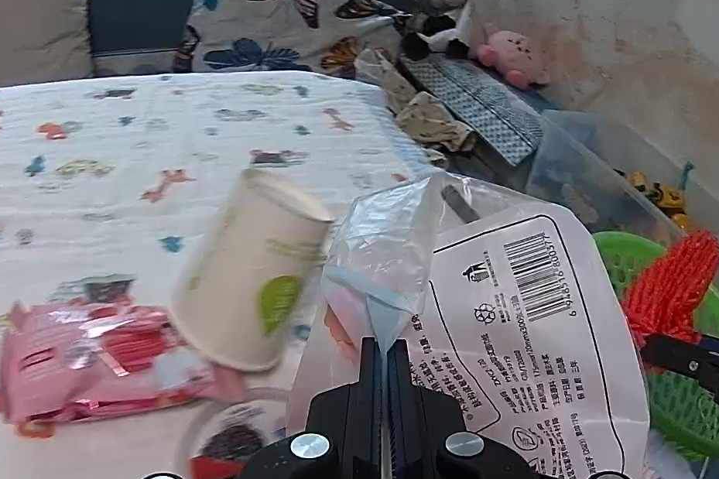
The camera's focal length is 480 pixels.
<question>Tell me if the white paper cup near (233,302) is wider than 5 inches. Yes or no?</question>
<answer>no</answer>
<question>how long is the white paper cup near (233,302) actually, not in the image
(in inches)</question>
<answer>The longest side of the white paper cup near (233,302) is approximately 3.8 inches.</answer>
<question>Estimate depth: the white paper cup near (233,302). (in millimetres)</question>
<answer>In this image, the depth of the white paper cup near (233,302) is roughly 214 millimetres.</answer>
